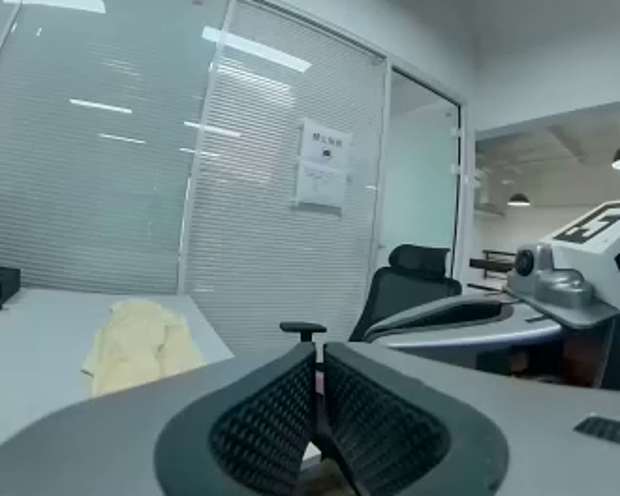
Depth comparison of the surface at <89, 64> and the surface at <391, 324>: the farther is the surface at <89, 64>.
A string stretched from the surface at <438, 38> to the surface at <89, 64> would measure 2.5 m.
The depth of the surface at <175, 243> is 1.2 m.
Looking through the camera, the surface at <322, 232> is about 1.6 m away.
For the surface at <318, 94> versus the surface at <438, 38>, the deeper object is the surface at <438, 38>.
